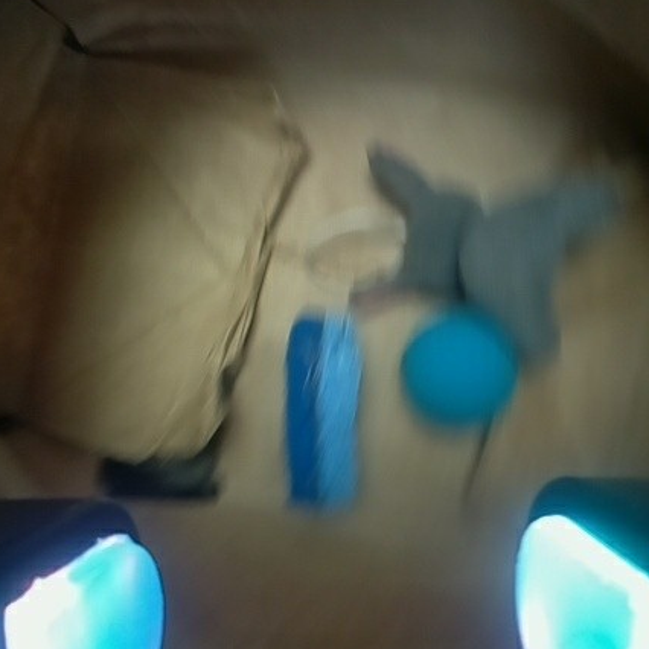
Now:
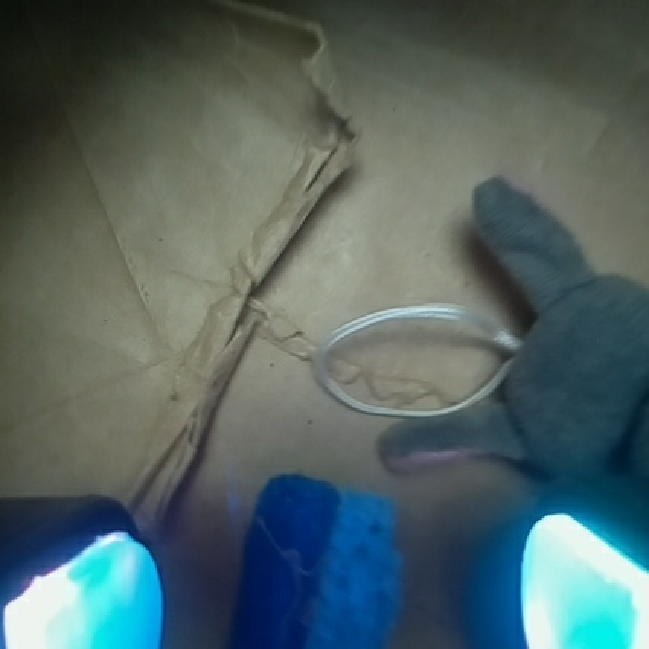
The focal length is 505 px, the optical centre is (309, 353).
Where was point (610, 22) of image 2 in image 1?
[432, 45]
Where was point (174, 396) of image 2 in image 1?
[235, 295]
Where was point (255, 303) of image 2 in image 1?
[269, 238]
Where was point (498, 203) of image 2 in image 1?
[379, 163]
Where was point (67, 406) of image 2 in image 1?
[180, 310]
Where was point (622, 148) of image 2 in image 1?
[457, 112]
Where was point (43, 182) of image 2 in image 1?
[144, 194]
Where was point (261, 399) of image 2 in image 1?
[281, 289]
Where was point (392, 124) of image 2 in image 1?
[325, 126]
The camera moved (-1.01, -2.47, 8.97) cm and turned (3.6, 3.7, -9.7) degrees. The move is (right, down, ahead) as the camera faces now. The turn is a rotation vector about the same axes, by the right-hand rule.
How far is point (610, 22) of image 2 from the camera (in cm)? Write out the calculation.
Same point in image 1: (432, 45)
Lens distortion: too large to triangulate
Depth by eye ≈ 9.2 cm
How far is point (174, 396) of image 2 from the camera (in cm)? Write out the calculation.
Same point in image 1: (235, 295)
Lens distortion: small
Without the rotation = (235, 295) rotated by (-3.6, -3.7, 9.7) degrees = (210, 312)
Disparity in y = 312 − 396 = -84 px
Pixels from centre = 312 − 353 = -41 px
Depth = (focal length × move down − pixels from centre × move ahead) / disparity = (505 × (-2.47) − (-41) × 8.97) / (-84) = (-1247.35 − (-367.77)) / (-84) = -879.58 / (-84) = 10.5 cm
